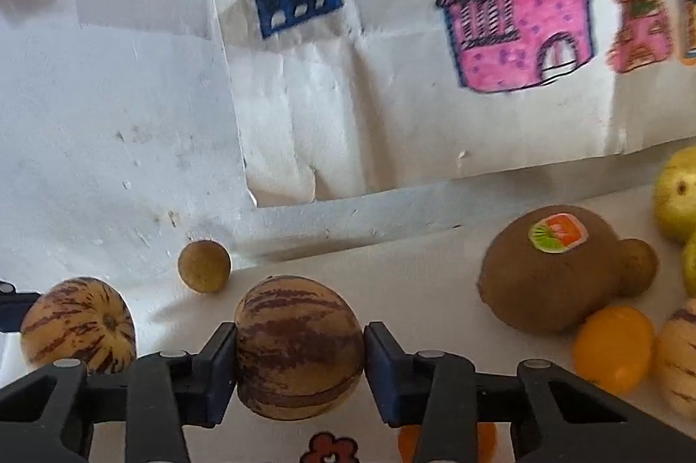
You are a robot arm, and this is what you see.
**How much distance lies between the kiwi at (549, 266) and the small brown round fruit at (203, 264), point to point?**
The distance is about 156 mm.

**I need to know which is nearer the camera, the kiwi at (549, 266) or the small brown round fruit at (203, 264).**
The kiwi, I think.

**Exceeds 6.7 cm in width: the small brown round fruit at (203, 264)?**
No.

